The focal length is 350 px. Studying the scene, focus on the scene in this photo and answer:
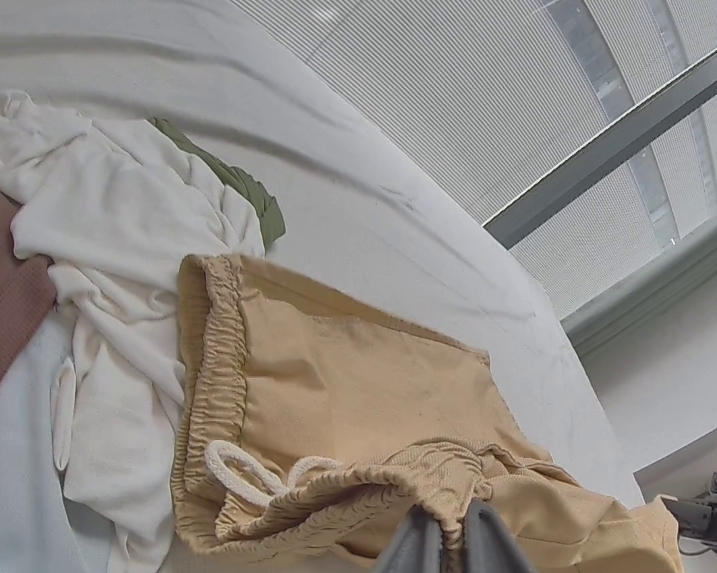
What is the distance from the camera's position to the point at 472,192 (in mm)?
1367

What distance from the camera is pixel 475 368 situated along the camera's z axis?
0.487 metres

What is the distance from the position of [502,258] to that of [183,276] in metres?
1.175

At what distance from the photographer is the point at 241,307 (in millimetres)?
204

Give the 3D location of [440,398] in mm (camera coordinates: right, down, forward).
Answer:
(91, 129, 378)

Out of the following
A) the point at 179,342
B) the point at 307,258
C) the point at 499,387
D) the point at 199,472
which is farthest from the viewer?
the point at 499,387

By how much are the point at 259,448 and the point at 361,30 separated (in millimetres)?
1205

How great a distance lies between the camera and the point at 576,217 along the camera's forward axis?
4.308ft

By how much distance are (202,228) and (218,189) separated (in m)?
0.068

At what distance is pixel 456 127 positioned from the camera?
1.191 m

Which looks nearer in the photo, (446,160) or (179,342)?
(179,342)

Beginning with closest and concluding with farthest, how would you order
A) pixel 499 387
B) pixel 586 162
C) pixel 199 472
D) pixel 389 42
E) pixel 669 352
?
1. pixel 199 472
2. pixel 499 387
3. pixel 389 42
4. pixel 586 162
5. pixel 669 352

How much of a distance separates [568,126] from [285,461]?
1502 mm

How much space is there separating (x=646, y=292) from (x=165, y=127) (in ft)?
6.690

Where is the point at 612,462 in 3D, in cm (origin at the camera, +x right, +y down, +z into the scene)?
(66.8, 47.8, 70.0)

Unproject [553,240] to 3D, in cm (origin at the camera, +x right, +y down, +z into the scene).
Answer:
(86.3, -22.3, 140.4)

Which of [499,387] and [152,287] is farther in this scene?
[499,387]

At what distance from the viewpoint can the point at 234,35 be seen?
2.194 ft

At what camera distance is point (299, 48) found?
1.015 metres

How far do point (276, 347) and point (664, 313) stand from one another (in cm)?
224.3

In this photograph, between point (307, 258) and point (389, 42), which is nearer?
point (307, 258)

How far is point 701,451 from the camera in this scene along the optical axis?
52.25 inches

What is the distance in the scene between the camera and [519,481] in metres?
0.084
